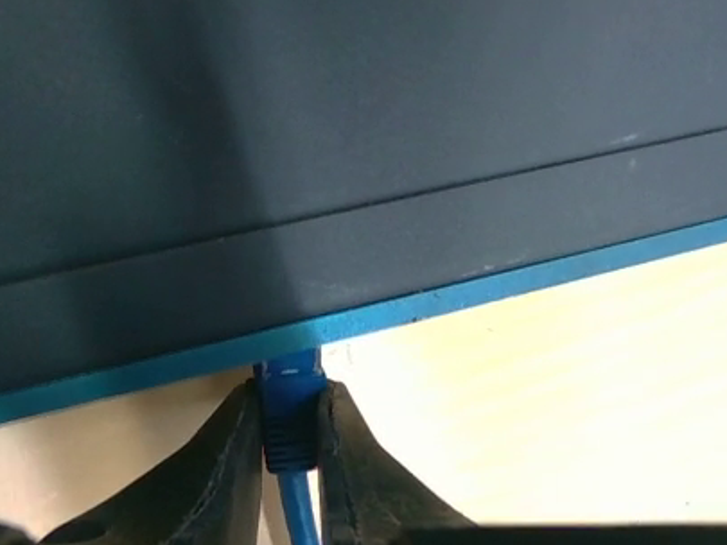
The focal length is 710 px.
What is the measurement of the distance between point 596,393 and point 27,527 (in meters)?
0.136

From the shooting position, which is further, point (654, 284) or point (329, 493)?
point (654, 284)

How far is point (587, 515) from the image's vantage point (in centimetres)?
18.8

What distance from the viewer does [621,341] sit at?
177 millimetres

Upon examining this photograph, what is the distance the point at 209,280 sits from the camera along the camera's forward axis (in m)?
0.123

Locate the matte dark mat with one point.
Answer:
(279,86)

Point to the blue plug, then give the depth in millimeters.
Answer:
(288, 423), 134 millimeters

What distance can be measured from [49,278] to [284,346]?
0.140ft

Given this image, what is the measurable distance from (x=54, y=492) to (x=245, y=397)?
0.050 metres

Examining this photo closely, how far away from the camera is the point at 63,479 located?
0.465 ft

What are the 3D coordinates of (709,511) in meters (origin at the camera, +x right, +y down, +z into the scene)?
(0.097, 0.067, 0.202)

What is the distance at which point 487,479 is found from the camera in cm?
17.5

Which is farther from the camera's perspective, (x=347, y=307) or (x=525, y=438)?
(x=525, y=438)

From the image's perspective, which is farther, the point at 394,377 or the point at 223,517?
the point at 394,377

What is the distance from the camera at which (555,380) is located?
0.174 m

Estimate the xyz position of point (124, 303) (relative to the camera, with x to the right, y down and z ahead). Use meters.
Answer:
(-0.041, 0.005, 0.119)

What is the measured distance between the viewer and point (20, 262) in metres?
0.113

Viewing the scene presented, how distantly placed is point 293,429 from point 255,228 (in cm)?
4.0

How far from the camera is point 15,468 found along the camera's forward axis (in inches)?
5.43
